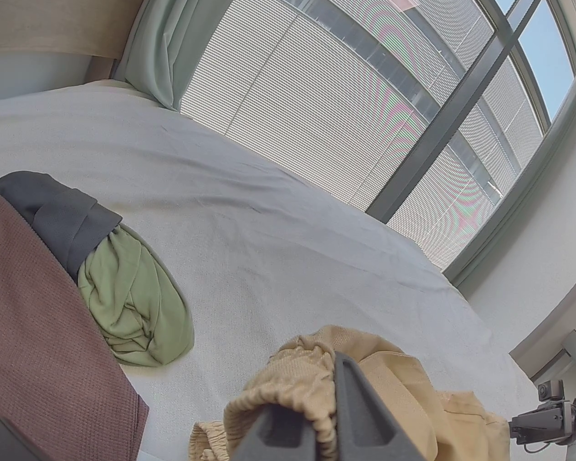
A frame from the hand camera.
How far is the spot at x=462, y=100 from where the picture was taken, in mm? 1080 mm
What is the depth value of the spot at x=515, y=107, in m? 1.145 m
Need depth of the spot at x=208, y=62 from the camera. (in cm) 89.5 cm
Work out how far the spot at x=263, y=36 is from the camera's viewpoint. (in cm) 87.7 cm
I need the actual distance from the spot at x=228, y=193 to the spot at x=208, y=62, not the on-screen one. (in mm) 774 mm
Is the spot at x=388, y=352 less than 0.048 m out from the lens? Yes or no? no
